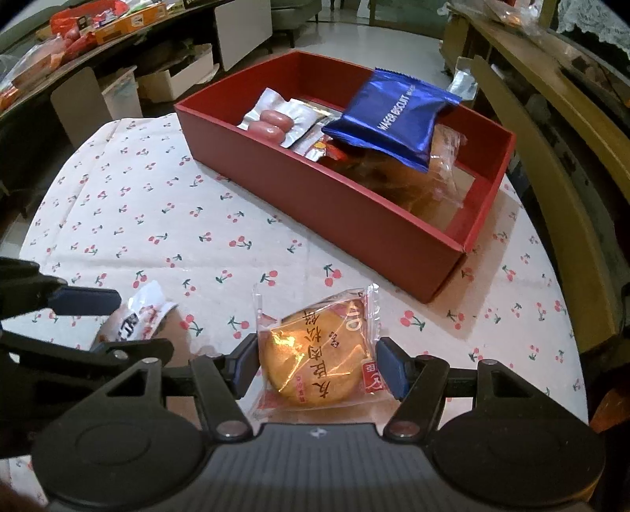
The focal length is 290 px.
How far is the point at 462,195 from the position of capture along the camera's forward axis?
25.6cm

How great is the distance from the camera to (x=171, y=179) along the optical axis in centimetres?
26.9

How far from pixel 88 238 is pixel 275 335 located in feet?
0.803

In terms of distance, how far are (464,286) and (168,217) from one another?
0.261 metres

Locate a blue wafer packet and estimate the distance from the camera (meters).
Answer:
[394, 118], 0.178 meters

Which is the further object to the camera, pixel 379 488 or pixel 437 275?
pixel 437 275

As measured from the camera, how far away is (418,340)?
0.618ft

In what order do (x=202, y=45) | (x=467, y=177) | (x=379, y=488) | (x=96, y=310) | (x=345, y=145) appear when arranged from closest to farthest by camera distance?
(x=379, y=488) < (x=96, y=310) < (x=345, y=145) < (x=467, y=177) < (x=202, y=45)

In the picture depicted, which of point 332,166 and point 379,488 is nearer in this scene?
point 379,488

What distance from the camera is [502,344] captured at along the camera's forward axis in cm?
18.5

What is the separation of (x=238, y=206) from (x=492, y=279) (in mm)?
226

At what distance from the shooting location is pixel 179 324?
0.630ft

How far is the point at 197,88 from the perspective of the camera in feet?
2.513

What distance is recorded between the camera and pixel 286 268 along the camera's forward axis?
0.216 metres

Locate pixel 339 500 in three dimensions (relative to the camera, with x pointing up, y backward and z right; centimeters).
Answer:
(-3.7, -3.7, 0.4)

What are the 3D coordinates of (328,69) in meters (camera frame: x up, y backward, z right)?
(0.247, -0.294, 0.014)

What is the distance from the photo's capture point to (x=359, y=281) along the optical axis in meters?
0.211

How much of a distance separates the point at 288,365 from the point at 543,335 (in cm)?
21.2
